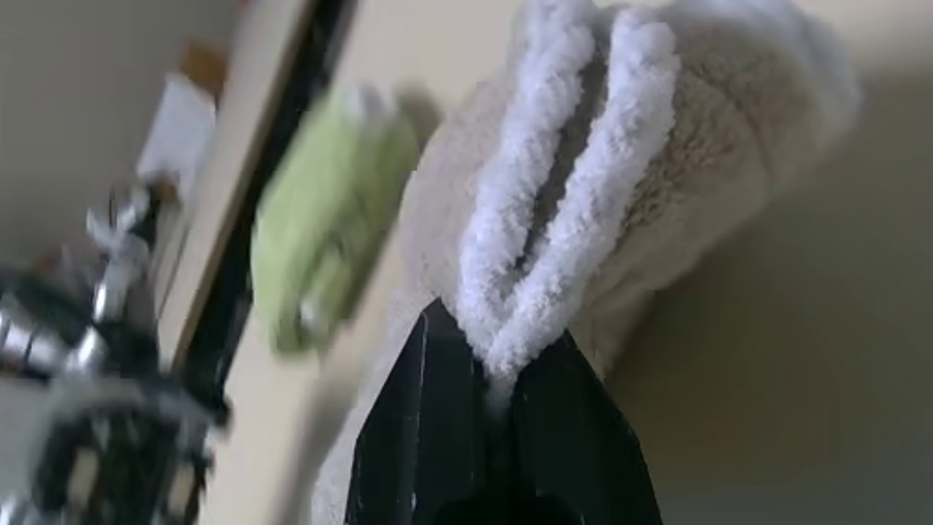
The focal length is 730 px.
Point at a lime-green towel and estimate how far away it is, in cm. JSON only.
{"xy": [332, 199], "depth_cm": 43.3}
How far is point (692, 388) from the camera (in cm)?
19.3
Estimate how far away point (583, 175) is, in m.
0.097
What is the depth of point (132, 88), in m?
2.123
